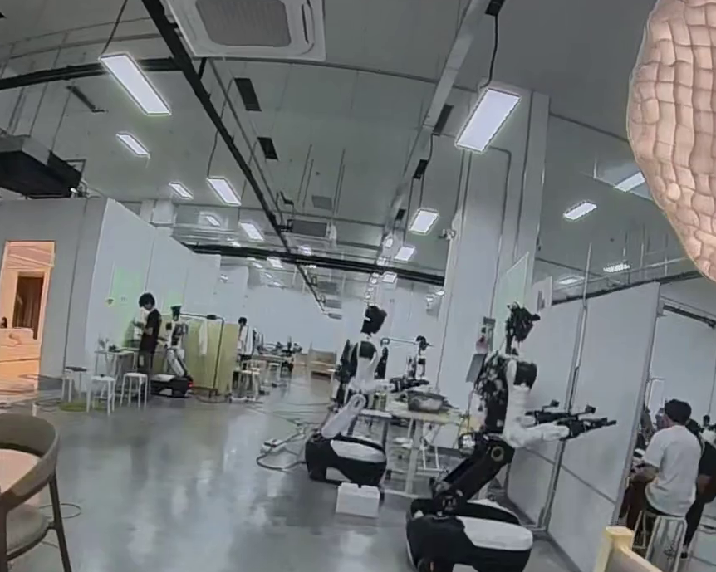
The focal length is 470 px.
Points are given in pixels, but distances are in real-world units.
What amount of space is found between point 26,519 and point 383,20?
563.5 centimetres

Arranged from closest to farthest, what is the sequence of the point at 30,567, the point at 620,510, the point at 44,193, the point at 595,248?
1. the point at 30,567
2. the point at 620,510
3. the point at 44,193
4. the point at 595,248

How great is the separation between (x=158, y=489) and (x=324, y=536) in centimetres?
133.6

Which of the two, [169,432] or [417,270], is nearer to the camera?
[169,432]

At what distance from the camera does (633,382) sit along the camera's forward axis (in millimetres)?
2253

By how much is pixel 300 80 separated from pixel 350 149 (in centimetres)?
158.2

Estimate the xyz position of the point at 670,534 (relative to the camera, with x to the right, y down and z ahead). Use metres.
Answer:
(2.402, 1.716, 2.682)

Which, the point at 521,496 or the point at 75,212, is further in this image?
the point at 75,212

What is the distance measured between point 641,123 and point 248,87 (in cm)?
661.2

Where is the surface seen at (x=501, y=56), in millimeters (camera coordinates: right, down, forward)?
(1646, -2895, 5319)

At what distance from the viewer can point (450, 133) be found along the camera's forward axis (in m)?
6.636

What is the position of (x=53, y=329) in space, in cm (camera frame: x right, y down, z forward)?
(-455.3, 35.6, 621.0)

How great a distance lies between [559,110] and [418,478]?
532.6 centimetres

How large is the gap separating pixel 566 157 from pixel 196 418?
6.286 metres

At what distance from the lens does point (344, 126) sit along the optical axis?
7222 mm

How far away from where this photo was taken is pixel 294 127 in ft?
24.215

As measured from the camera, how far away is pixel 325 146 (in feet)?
25.425

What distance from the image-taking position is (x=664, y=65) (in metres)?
0.881

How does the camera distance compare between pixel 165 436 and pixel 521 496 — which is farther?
pixel 165 436

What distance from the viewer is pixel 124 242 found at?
6.785 meters

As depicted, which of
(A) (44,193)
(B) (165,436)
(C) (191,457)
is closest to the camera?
(C) (191,457)

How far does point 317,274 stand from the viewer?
24.904 ft

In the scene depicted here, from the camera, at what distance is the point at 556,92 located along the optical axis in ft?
18.699
